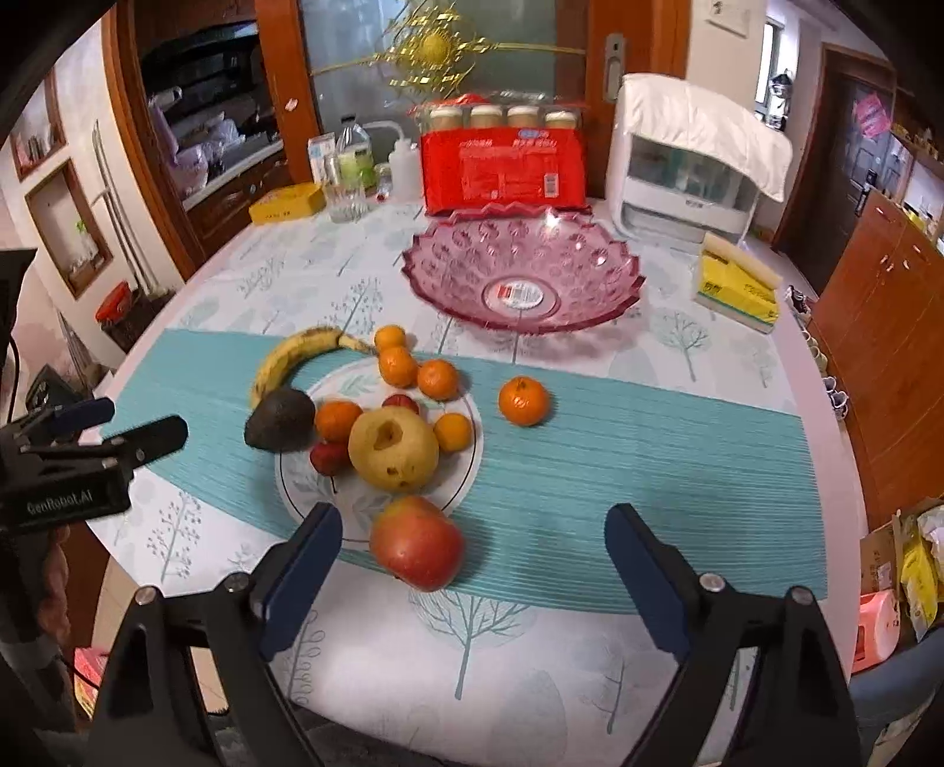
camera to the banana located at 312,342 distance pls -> Approx. 37.3cm
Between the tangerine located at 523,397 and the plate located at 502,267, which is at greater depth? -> The plate
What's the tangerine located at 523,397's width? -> Approx. 4.3cm
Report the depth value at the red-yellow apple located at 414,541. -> Approx. 21.3cm
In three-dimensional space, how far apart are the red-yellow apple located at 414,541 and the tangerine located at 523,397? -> Approx. 15.3cm
